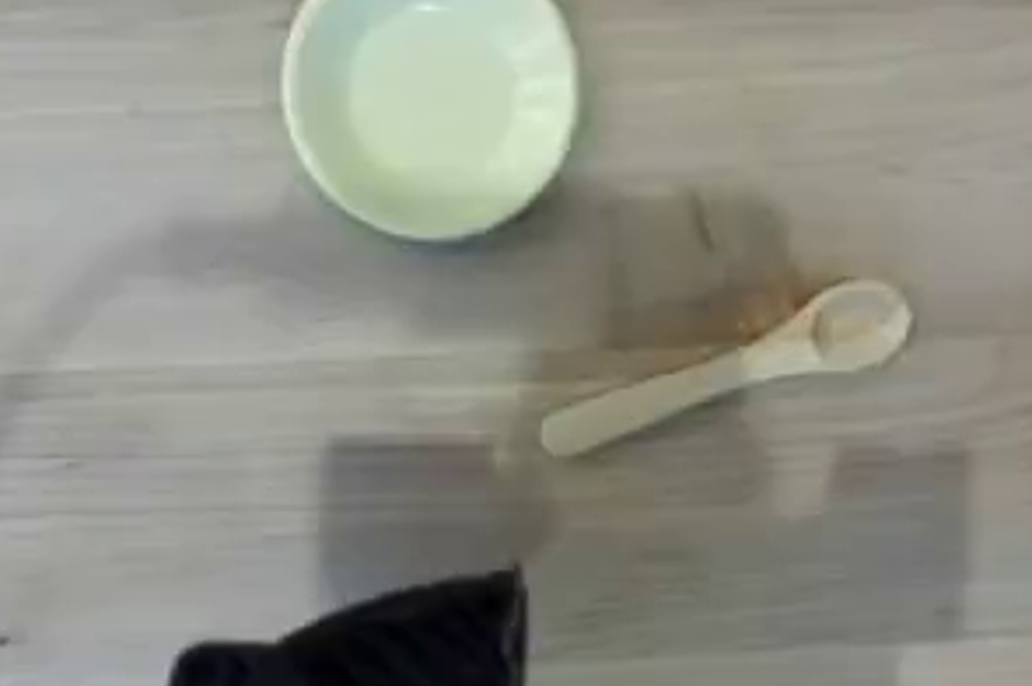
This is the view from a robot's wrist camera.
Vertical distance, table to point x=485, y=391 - 0.000 metres
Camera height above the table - 0.369 metres
